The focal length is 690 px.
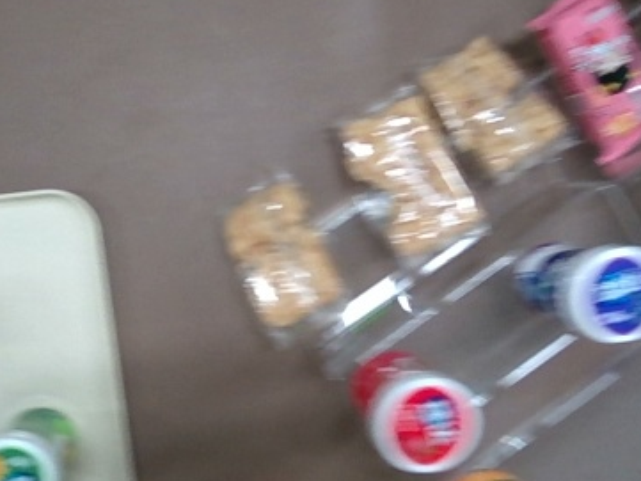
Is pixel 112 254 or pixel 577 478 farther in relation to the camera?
pixel 577 478

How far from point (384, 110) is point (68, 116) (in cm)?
23.5

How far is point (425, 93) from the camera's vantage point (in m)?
0.535

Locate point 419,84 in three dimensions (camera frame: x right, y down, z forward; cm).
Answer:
(7.6, -12.0, 53.5)

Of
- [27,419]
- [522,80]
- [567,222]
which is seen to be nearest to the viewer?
[27,419]

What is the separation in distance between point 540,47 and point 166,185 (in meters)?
0.314

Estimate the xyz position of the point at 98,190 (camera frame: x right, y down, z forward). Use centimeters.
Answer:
(-16.8, -3.8, 51.1)

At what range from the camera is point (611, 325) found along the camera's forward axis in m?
0.391

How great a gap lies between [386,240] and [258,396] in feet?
0.520

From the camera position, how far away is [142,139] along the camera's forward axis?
1.688ft

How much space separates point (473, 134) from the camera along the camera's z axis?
509 millimetres

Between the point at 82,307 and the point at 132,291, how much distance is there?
3.9 cm

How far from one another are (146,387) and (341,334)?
0.516ft

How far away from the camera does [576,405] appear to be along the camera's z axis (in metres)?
0.568

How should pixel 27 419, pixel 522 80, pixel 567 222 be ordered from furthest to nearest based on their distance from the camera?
pixel 567 222, pixel 522 80, pixel 27 419

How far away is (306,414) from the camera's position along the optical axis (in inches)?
21.18

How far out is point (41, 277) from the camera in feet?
1.655

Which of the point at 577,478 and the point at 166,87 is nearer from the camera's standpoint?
the point at 166,87

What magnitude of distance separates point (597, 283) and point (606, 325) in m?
0.025

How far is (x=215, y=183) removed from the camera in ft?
1.716

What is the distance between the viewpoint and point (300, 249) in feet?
1.592

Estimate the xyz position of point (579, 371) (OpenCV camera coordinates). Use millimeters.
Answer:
(213, 109, 569)
